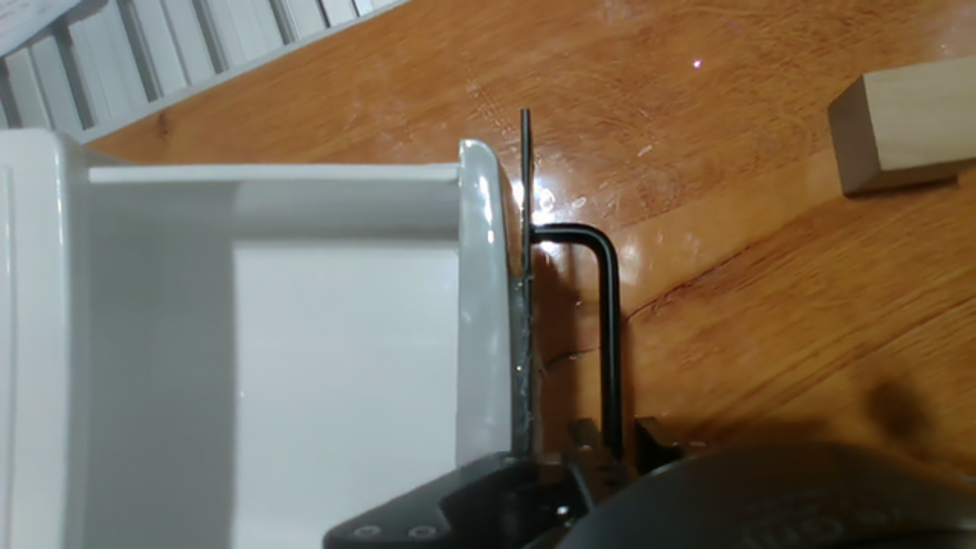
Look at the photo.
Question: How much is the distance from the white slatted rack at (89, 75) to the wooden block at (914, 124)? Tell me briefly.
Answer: Looks like 0.451 meters.

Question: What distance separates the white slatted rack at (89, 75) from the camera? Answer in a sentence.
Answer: I'd estimate 0.420 meters.

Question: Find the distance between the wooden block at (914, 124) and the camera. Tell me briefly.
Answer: Around 0.311 meters.

